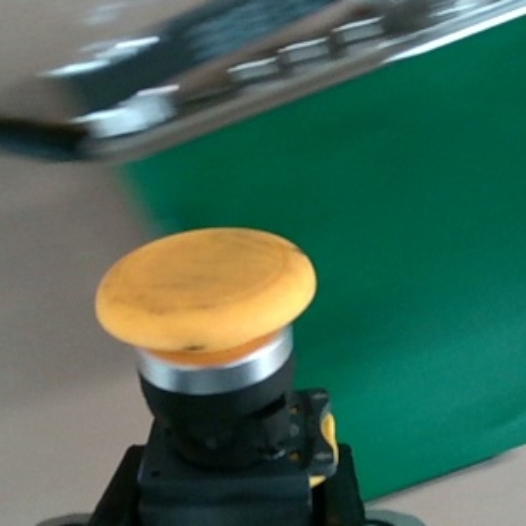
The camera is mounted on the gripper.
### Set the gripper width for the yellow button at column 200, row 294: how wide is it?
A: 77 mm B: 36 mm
B

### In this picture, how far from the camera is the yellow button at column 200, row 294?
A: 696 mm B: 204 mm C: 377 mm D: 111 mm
D

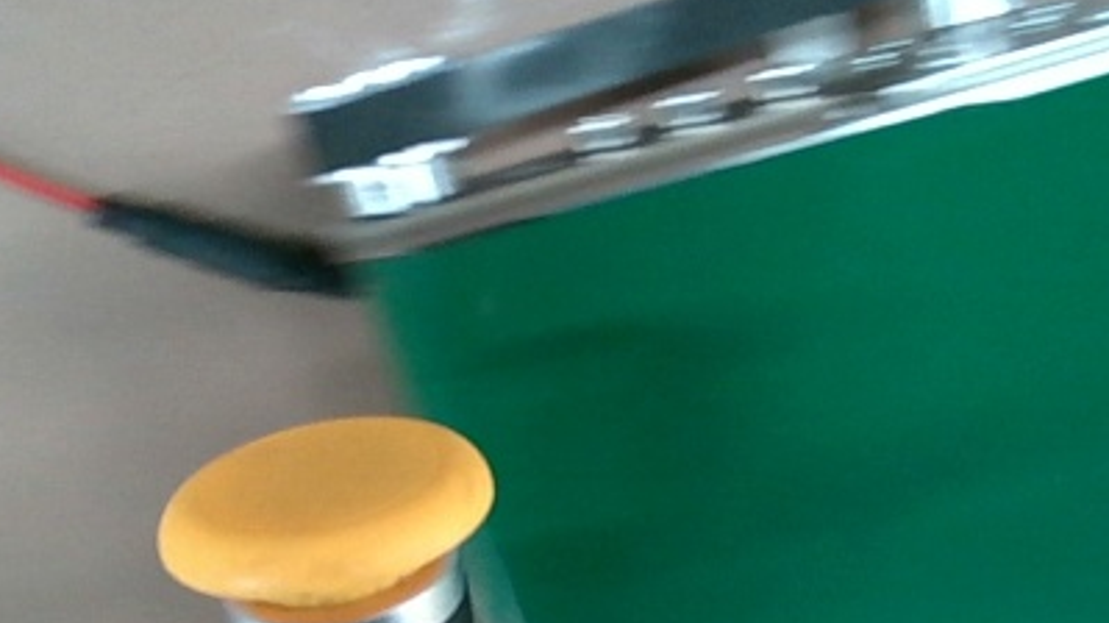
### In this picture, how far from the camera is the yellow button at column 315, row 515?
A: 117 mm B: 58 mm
A

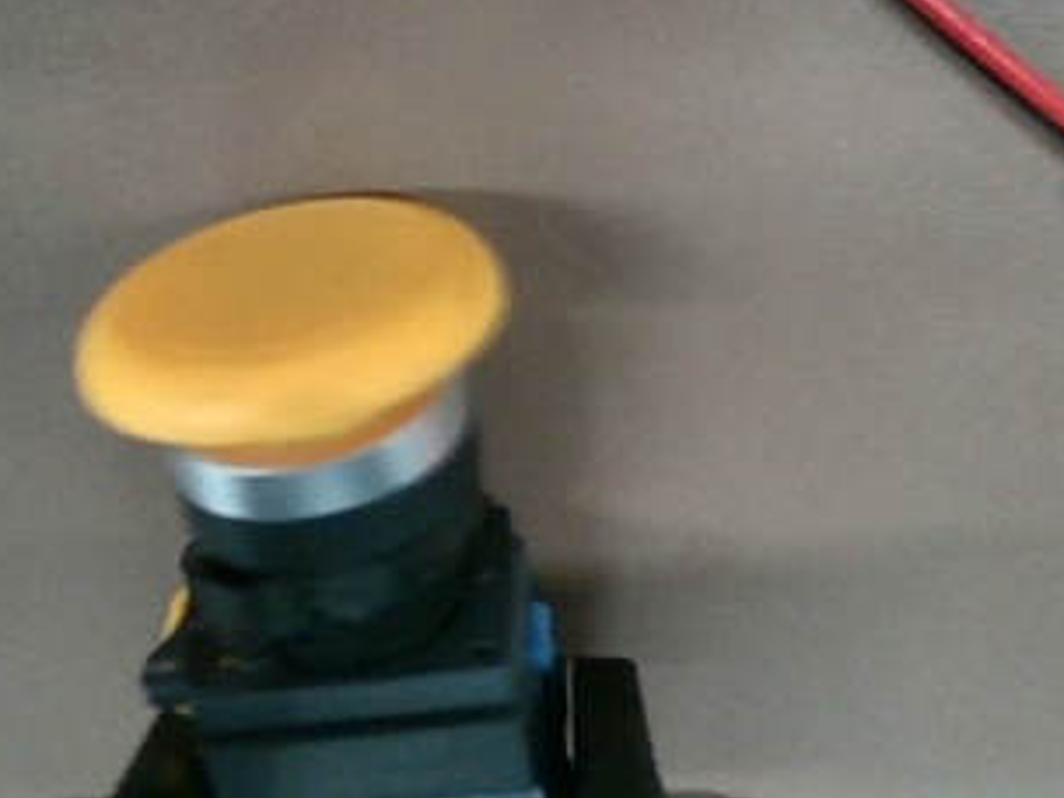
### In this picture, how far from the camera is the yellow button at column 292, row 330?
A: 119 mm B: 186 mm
A

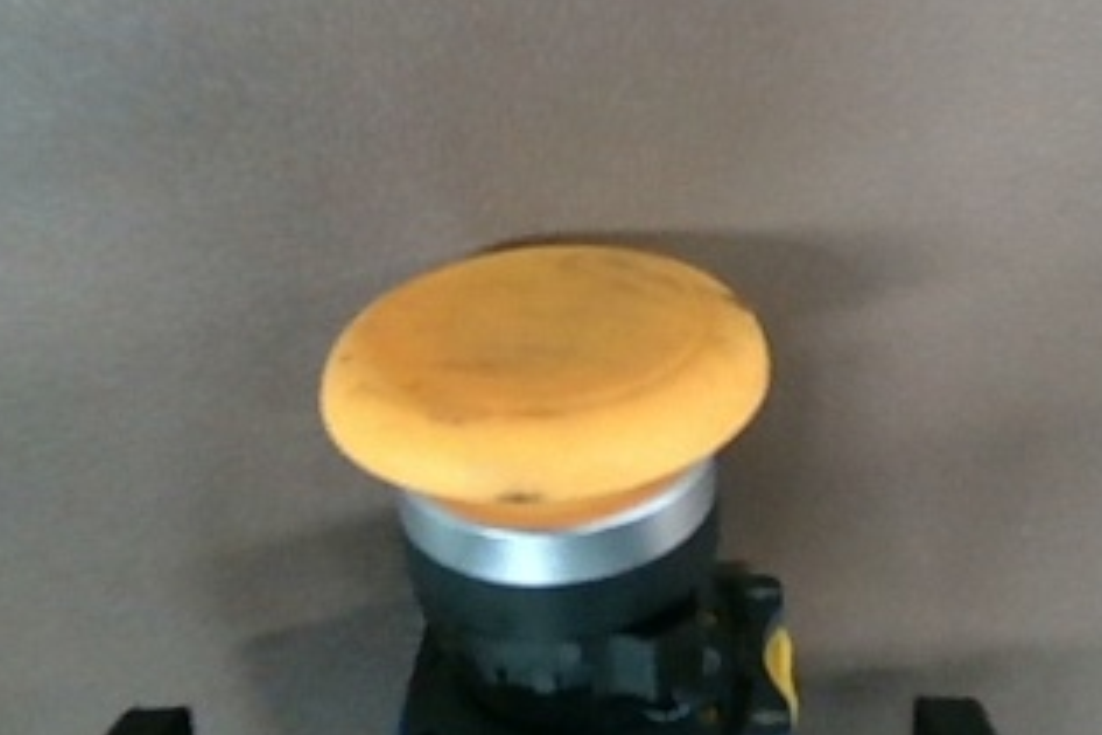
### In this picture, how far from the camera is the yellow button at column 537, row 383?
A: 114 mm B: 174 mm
A

